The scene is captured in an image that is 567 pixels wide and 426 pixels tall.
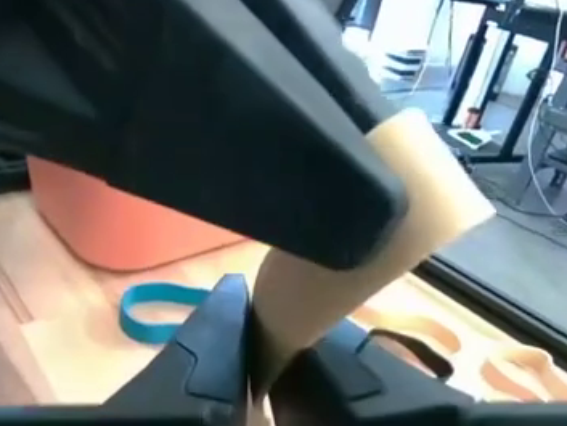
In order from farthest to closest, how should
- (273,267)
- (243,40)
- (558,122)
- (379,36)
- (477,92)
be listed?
1. (379,36)
2. (477,92)
3. (558,122)
4. (273,267)
5. (243,40)

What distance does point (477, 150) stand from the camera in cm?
344.4

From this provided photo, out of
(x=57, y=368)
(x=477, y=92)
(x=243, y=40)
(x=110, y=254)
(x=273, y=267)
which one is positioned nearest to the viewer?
(x=243, y=40)

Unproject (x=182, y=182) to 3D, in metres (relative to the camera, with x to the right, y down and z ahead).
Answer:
(-0.013, -0.004, 0.067)

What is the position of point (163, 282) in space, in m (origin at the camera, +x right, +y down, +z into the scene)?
(-0.092, 0.052, 0.386)

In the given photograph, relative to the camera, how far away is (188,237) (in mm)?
401

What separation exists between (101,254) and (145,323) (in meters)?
0.075

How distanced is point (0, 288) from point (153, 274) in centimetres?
11.0

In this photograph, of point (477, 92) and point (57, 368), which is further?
point (477, 92)

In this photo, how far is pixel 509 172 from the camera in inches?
132.53

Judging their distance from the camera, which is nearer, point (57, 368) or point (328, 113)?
point (328, 113)

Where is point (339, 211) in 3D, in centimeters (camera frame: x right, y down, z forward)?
(0.6, 0.0, 6.2)

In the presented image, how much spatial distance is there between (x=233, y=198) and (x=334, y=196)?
0.50 inches

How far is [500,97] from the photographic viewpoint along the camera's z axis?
157.49 inches

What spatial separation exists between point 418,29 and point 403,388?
186.40 inches

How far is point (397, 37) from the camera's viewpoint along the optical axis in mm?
4559

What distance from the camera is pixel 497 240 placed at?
270.7 centimetres

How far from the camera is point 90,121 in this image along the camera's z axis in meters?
0.070

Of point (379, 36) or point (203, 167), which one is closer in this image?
point (203, 167)

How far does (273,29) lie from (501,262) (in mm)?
2632

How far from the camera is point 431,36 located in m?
4.346

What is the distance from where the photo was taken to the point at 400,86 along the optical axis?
4.566m

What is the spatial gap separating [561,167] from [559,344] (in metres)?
3.126
